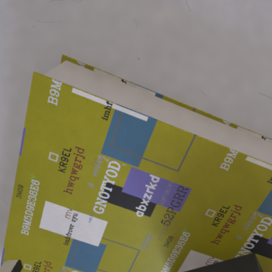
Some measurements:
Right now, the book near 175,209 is 2.4 cm from the gripper tips.
